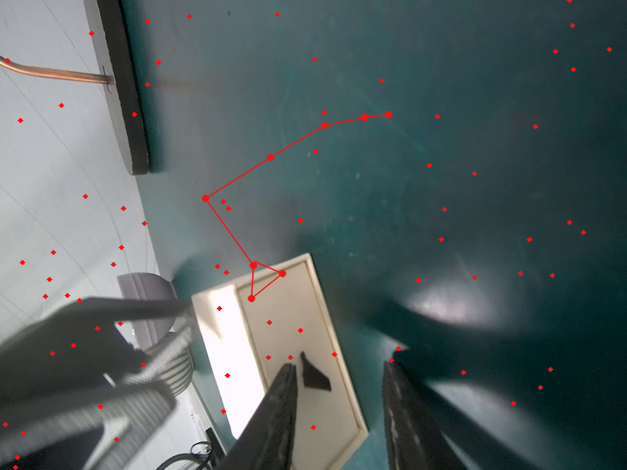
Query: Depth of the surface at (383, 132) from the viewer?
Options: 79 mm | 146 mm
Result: 79 mm
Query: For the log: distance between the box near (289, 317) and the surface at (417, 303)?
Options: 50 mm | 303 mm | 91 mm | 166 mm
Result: 50 mm
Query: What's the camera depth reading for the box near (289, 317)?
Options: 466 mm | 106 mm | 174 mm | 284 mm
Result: 106 mm
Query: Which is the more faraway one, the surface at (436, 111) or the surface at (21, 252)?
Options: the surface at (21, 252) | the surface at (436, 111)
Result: the surface at (21, 252)
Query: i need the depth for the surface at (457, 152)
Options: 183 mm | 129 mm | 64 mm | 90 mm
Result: 64 mm
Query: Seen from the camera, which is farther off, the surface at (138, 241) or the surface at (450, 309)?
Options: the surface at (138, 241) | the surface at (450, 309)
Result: the surface at (138, 241)
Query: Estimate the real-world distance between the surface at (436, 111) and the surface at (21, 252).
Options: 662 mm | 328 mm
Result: 662 mm
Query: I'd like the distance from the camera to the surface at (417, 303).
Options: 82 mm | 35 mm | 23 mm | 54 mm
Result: 82 mm
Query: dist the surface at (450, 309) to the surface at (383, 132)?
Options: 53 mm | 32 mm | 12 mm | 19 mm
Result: 53 mm
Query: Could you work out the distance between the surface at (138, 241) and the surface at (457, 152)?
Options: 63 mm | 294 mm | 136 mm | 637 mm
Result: 637 mm
